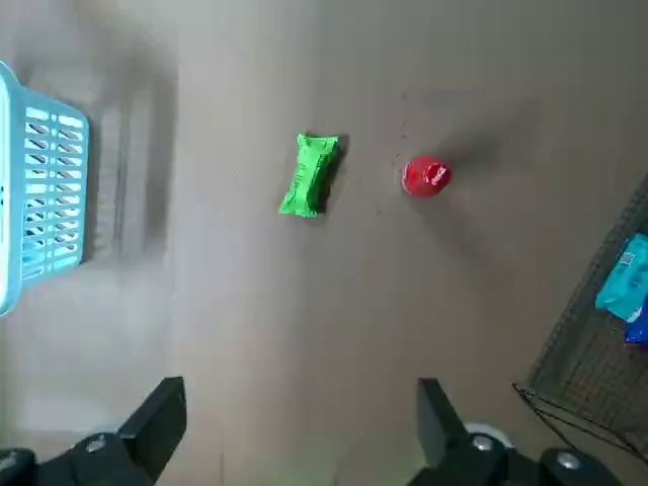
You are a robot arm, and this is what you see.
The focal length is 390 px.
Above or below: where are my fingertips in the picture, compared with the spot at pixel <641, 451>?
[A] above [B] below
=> A
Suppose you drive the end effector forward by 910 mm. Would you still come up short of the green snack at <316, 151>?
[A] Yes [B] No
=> B
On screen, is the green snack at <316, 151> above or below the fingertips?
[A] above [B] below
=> A
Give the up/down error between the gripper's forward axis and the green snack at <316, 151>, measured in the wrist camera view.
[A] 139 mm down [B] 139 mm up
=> B
